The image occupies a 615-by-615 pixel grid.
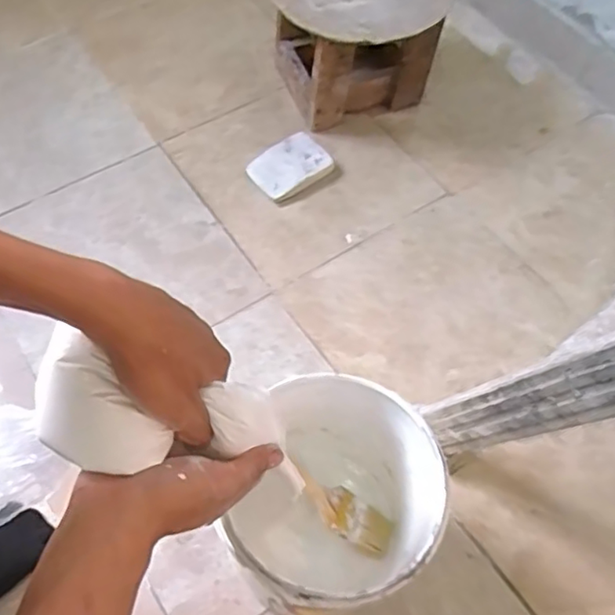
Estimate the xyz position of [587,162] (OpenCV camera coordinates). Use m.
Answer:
(0.396, -0.204, 0.919)

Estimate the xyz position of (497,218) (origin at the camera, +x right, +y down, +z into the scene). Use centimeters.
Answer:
(25.3, -11.8, 85.5)

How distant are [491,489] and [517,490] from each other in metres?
0.028

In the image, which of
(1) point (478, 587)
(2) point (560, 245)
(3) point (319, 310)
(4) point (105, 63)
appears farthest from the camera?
(4) point (105, 63)

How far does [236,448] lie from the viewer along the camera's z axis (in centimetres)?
39.1

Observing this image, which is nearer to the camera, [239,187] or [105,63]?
[239,187]

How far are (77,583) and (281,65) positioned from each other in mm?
786

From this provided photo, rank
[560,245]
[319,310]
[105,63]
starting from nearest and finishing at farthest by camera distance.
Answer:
[319,310], [560,245], [105,63]

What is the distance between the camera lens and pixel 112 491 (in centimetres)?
33.5

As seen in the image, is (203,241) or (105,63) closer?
(203,241)

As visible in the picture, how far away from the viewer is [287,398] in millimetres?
552

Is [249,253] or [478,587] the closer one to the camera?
[478,587]

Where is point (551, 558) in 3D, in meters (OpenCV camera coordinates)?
(0.247, 0.256, 0.635)

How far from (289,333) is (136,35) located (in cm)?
56.6

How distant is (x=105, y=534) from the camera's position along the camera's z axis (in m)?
0.317

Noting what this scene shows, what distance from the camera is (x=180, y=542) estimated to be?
611 mm

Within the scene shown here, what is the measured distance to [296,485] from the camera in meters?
0.440

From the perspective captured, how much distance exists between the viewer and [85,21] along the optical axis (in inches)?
38.42

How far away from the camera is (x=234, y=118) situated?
2.953 feet

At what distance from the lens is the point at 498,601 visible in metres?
0.608

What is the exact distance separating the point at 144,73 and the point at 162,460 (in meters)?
0.733

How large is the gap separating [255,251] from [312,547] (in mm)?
370

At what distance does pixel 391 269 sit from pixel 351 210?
10.5 cm
